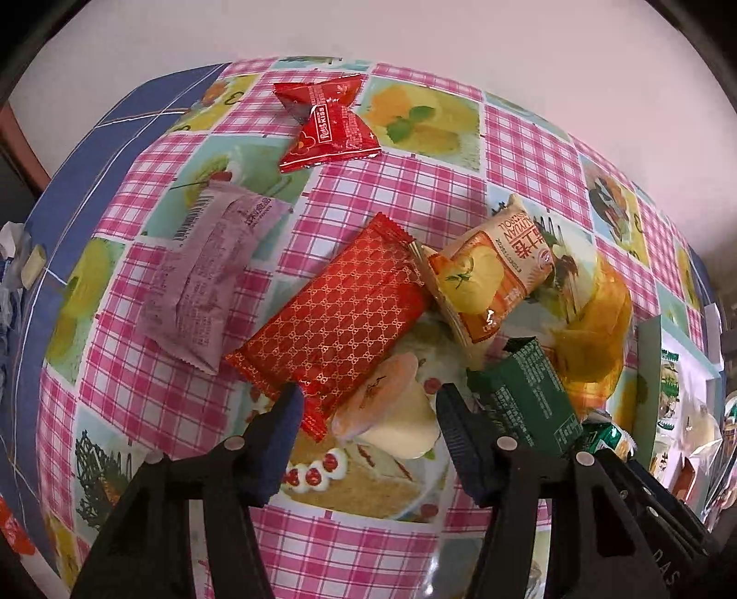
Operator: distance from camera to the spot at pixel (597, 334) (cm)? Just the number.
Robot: 12.1
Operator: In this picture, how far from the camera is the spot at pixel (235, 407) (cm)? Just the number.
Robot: 13.0
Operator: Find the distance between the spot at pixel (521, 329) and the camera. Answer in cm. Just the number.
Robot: 16.0
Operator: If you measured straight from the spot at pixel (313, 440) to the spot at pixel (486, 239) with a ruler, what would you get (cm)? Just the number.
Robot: 13.3
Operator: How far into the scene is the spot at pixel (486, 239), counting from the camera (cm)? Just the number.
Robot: 13.1
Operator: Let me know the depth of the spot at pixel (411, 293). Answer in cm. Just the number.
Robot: 14.7
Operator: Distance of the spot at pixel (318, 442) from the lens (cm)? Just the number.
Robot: 12.7
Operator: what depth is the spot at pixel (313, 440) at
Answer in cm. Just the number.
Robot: 13.0
